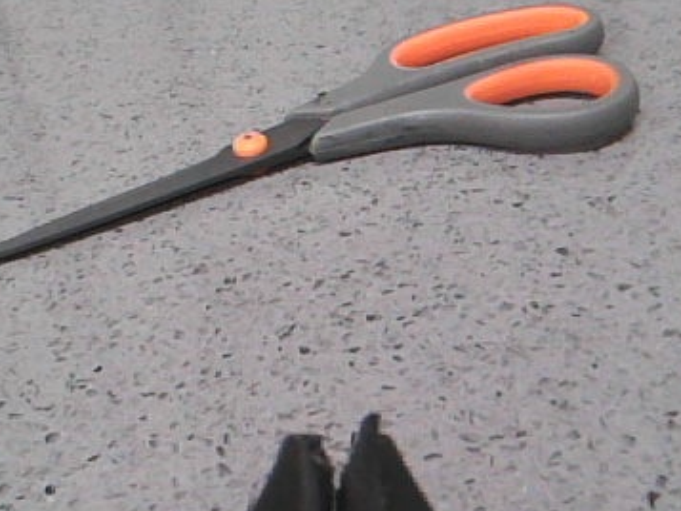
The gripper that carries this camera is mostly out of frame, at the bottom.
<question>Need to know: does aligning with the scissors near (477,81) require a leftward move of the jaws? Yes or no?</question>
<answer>No</answer>
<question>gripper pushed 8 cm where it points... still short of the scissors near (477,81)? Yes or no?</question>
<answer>Yes</answer>
